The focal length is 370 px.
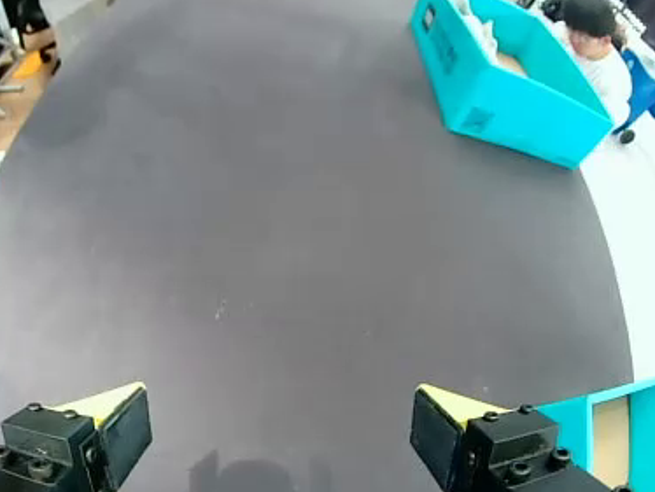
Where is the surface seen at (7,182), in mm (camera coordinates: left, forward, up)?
(409, 340, 88)

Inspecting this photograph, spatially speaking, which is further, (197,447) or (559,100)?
(559,100)

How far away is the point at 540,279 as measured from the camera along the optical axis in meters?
0.45

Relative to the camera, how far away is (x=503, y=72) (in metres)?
0.43

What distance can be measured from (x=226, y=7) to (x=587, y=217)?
2.554 ft

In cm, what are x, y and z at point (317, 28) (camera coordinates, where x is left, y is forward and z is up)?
(0.7, 60.7, 40.7)

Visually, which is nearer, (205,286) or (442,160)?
(205,286)

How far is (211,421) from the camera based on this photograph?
0.950ft

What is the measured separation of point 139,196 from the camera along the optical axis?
374 millimetres

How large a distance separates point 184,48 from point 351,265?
0.45 meters

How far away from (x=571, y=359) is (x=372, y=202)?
34.8 centimetres

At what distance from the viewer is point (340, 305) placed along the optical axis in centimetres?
36.8

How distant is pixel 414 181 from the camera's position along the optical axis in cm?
47.0

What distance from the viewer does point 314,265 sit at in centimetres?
38.2

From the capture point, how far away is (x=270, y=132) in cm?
45.6

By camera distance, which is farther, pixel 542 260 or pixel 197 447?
pixel 542 260

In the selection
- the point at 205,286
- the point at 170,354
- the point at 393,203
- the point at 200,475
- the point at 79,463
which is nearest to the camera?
the point at 79,463

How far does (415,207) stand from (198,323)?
0.29 metres

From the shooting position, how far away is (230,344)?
32.6 cm

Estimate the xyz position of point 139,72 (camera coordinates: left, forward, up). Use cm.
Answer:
(28.1, 46.9, 27.2)

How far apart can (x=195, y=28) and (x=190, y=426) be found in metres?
0.62

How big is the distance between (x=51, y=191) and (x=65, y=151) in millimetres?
65

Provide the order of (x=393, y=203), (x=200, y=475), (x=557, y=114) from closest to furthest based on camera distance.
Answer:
1. (x=200, y=475)
2. (x=393, y=203)
3. (x=557, y=114)
